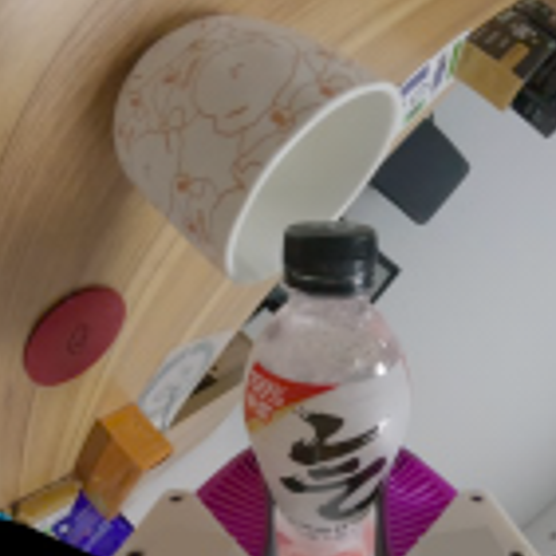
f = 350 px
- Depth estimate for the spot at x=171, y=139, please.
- 9.1 cm
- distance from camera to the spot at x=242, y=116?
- 7.9 cm
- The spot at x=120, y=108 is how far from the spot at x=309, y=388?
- 11.1 cm
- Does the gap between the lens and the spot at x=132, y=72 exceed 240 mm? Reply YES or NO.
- NO
